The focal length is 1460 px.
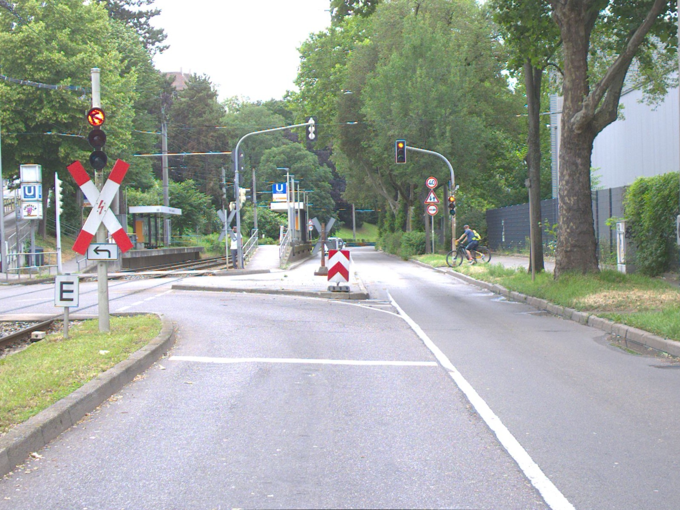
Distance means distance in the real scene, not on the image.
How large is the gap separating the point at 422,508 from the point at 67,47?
6418 centimetres

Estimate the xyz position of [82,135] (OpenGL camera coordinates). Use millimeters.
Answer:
(-12543, 5763, -70896)

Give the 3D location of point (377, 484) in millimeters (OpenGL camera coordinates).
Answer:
(223, -1371, -8747)

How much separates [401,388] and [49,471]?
5.61 metres

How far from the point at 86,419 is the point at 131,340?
641 centimetres

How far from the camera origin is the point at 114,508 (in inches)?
307

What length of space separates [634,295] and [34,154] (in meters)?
48.3

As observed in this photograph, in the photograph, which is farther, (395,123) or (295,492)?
(395,123)

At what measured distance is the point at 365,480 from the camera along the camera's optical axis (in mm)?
8815

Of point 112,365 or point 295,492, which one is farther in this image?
point 112,365

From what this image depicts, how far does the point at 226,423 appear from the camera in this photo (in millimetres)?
11059

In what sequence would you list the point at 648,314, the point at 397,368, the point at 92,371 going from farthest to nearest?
the point at 648,314, the point at 397,368, the point at 92,371

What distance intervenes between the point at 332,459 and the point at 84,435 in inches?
78.0

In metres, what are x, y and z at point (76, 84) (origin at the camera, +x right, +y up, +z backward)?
(-12.49, 8.01, -69.09)

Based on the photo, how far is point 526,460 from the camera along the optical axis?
31.9 ft

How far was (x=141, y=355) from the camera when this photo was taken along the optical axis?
15.4 m

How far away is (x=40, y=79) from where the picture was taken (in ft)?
230

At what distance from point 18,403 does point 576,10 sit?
21.5 metres

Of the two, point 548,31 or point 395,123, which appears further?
point 395,123

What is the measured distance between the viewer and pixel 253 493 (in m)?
8.26

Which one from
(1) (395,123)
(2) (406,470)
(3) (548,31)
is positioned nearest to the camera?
(2) (406,470)

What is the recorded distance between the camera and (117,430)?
10.7 meters

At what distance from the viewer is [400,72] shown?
79.0 meters
